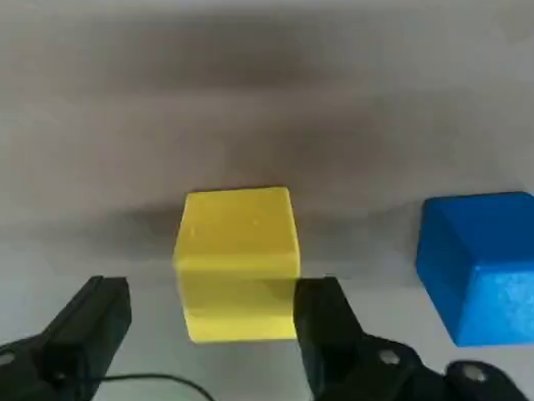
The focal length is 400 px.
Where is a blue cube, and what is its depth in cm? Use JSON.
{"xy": [492, 262], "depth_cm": 15.1}
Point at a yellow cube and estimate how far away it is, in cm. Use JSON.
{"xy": [237, 256], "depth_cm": 14.7}
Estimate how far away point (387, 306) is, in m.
0.23
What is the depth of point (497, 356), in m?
0.25
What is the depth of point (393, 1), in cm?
15.1
